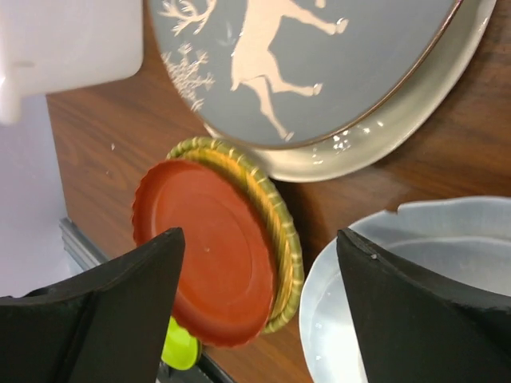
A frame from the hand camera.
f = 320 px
**For a person standing where the camera is and facing the same way, which hand, left or right, is nearer to the white plate at (361, 145)?**
Right

**Should a planner that only sees the right half of the picture be able to grasp the white plate at (361, 145)?**
Yes

